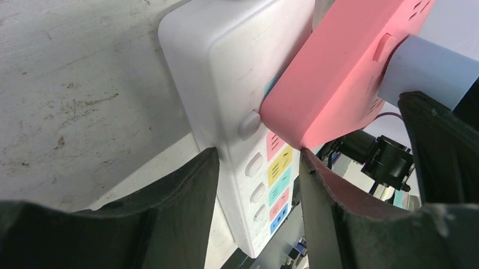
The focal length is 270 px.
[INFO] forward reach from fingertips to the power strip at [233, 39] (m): 0.006
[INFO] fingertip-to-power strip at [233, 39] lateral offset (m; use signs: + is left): 0.007
